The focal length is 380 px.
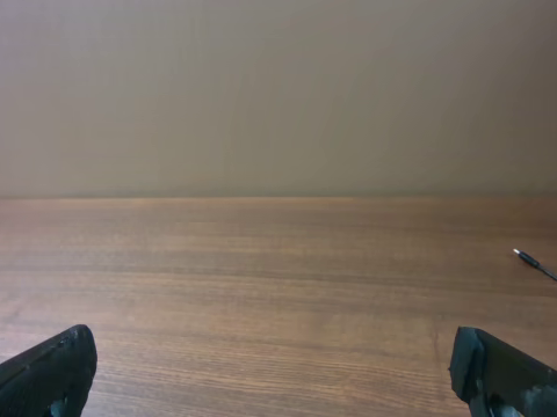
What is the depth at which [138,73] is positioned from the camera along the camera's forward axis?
603 mm

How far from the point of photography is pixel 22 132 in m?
0.690

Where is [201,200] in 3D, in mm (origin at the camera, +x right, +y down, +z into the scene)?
(-134, -13, 658)

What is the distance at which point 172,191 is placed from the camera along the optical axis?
68.9cm

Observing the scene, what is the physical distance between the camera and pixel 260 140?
617mm

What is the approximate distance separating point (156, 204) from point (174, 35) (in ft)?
0.911

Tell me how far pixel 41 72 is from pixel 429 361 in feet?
2.335

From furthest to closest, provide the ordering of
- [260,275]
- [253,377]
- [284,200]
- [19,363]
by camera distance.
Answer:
[284,200]
[260,275]
[253,377]
[19,363]

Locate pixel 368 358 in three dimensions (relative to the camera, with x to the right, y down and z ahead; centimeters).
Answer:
(7.7, 12.9, 32.1)

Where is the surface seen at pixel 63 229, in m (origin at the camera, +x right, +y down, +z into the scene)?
(-0.345, 0.034, 0.601)

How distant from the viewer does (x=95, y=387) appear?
318mm

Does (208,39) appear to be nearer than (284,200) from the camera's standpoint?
Yes

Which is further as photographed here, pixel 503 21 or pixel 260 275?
pixel 503 21

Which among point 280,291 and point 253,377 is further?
point 280,291

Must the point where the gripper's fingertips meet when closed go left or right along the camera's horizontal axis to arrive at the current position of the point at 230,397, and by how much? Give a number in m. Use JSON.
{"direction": "left", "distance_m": 0.038}

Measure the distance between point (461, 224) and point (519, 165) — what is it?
0.507 ft

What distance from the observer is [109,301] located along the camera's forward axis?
1.392 ft

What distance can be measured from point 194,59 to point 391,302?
0.452 meters

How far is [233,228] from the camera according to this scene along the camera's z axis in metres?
0.553

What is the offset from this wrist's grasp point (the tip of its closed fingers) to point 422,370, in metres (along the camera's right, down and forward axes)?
(0.118, 0.098, 0.211)

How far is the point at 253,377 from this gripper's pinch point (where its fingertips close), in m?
0.245

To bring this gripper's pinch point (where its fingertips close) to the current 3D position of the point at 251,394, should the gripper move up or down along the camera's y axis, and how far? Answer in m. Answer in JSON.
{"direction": "down", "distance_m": 0.114}

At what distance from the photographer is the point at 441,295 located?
0.383 metres

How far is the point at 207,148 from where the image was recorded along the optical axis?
0.640 metres

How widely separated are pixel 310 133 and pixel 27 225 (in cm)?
49.9

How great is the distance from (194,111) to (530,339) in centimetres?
53.5

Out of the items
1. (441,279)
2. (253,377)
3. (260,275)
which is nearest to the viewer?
(253,377)
